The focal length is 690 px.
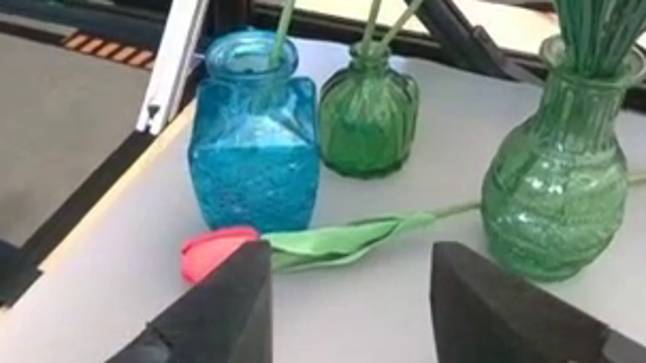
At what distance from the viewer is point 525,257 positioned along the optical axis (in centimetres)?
37.6

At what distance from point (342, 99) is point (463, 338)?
13.95 inches

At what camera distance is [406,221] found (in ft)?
1.342

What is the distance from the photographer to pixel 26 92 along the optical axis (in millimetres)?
1985

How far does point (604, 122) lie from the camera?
0.336m

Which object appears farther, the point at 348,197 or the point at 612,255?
the point at 348,197

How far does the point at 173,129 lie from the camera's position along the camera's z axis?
0.494m

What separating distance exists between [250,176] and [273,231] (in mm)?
42

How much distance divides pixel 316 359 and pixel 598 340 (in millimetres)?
287

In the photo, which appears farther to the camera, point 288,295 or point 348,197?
point 348,197

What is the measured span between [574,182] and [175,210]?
233 mm

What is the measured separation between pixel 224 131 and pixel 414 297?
5.47 inches

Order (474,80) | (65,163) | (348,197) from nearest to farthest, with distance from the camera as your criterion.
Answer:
(348,197) → (474,80) → (65,163)

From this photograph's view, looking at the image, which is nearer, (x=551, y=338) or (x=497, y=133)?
(x=551, y=338)

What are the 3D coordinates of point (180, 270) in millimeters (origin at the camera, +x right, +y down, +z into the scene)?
(-82, 51, 394)

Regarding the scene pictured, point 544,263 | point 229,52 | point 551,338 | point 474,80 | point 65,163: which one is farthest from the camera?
point 65,163

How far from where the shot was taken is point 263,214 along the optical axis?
0.363 metres

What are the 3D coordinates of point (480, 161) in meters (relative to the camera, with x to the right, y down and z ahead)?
(0.105, -0.014, 0.466)

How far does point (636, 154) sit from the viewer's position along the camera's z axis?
467mm

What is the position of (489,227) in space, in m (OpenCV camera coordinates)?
(0.093, 0.026, 0.395)

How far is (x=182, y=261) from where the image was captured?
365mm

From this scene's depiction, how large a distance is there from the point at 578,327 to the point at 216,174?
0.280m

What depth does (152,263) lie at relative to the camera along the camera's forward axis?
39.8 centimetres
